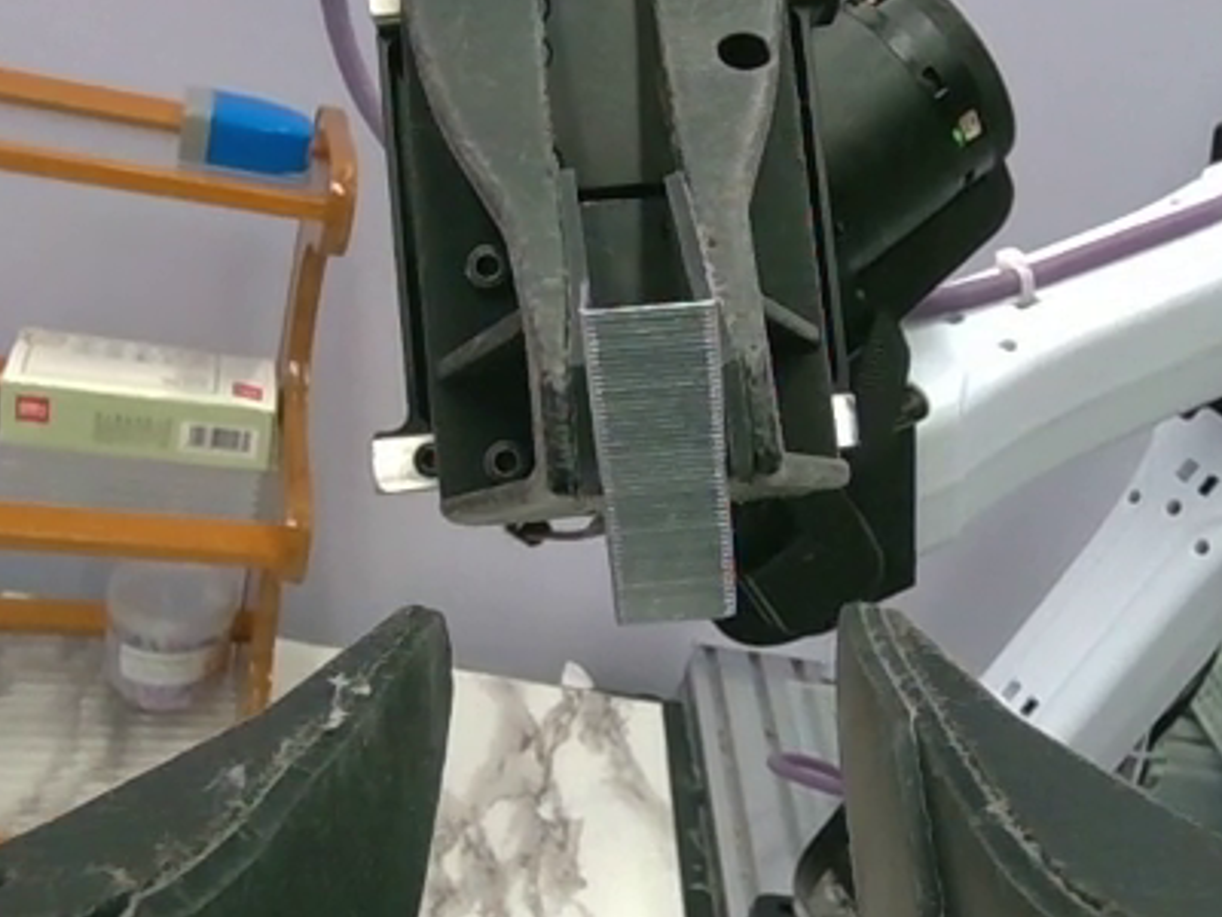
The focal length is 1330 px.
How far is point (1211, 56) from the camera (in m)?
0.683
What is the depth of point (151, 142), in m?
0.579
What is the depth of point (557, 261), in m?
0.158
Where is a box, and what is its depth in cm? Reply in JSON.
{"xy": [120, 398], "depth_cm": 56.0}
